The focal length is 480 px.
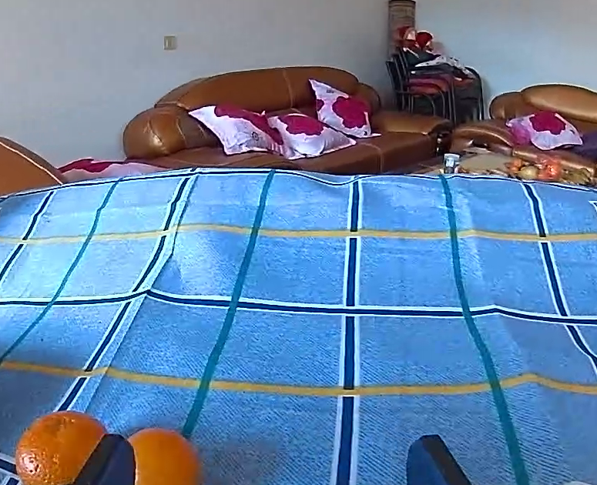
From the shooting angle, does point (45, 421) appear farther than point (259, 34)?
No

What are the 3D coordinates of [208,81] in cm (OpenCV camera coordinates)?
(-51.9, -97.4, 269.0)

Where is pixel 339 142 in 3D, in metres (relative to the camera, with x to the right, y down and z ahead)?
(0.237, -0.578, 2.689)

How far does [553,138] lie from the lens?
2.821m

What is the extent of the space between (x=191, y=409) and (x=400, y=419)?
106mm

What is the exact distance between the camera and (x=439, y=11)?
389.8cm

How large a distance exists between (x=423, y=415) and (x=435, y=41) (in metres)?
4.467

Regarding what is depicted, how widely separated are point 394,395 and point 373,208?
184mm

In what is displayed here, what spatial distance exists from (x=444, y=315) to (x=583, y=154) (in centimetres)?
314.3

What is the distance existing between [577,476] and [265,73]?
10.090 ft

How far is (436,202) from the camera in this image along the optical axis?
38.0 centimetres

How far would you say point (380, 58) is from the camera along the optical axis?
162.53 inches

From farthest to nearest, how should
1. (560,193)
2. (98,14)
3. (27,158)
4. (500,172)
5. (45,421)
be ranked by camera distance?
(98,14)
(500,172)
(27,158)
(560,193)
(45,421)

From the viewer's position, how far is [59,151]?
225.8cm

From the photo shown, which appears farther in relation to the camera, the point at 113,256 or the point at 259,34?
the point at 259,34

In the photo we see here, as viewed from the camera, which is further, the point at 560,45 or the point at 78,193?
the point at 560,45

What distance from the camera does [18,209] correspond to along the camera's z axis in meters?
0.439

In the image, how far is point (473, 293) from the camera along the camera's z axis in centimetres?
31.7

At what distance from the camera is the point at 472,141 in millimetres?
3144

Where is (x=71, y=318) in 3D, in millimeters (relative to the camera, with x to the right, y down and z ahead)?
(-167, 52, 318)

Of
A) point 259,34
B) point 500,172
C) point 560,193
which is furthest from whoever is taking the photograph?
point 259,34

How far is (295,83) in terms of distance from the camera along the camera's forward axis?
120.88 inches

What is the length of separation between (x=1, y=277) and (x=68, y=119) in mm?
2223
